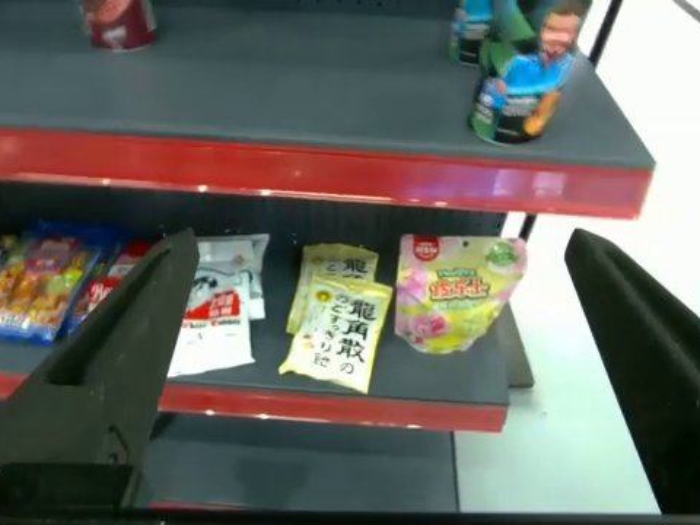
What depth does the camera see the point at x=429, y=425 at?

Around 735 millimetres.

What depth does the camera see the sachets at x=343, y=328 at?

Around 753 millimetres.

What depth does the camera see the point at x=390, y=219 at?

Around 841 millimetres.

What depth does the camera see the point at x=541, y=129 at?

Around 375 millimetres.

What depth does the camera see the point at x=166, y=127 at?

Around 373 millimetres.

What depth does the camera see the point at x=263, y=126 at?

Around 380 millimetres.

